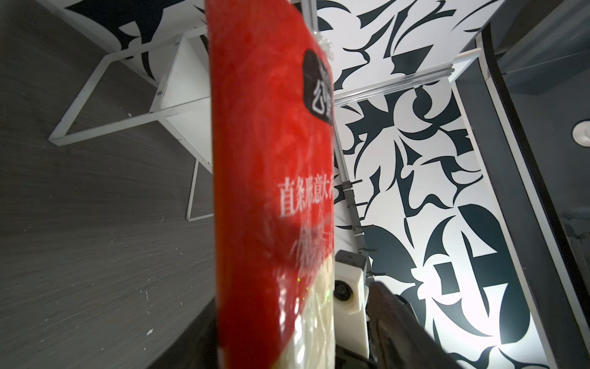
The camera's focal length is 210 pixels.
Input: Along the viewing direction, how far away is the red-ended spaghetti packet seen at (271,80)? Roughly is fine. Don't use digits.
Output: six centimetres
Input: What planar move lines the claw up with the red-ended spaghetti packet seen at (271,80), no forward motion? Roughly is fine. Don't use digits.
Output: one centimetre to the left; eight centimetres up
